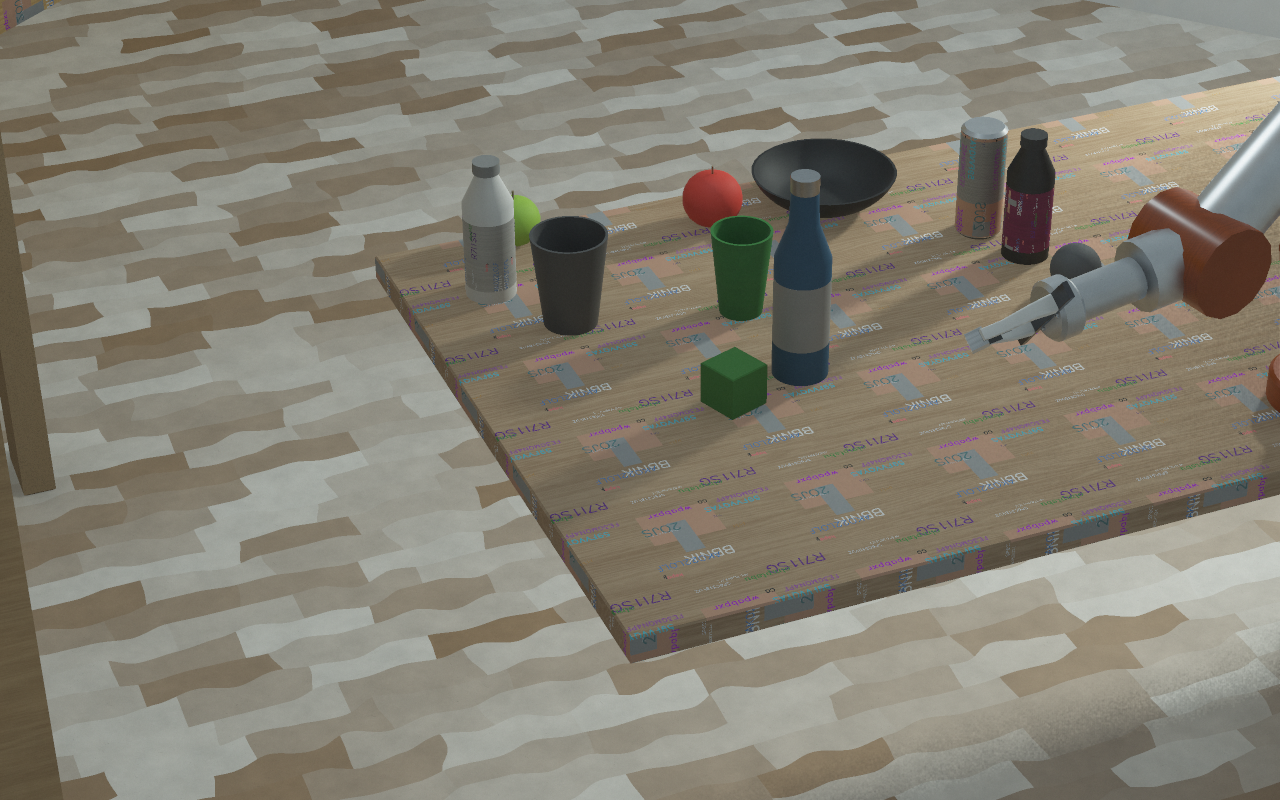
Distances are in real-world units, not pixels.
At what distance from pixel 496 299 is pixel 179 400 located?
1633 mm

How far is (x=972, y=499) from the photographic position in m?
2.513

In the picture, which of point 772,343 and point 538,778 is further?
point 538,778

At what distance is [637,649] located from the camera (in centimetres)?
233.9

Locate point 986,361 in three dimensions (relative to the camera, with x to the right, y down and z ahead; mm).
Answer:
(367, -41, 2730)

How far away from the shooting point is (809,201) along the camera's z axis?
2593mm

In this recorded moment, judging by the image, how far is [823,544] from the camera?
2451mm

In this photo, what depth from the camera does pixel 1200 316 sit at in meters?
2.806

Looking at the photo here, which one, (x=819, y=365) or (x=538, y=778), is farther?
(x=538, y=778)

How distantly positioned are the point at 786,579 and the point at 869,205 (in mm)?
705

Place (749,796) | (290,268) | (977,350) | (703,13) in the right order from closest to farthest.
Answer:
(977,350) < (749,796) < (290,268) < (703,13)

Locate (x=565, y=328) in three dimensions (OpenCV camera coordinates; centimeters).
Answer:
(-8.0, -7.7, 277.6)

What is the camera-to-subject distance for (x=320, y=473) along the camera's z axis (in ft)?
13.634

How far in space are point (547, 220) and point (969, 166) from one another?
1.624 feet

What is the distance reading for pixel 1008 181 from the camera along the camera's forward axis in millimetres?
2871

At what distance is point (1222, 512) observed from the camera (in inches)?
159.21

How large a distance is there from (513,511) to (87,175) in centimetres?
145.9
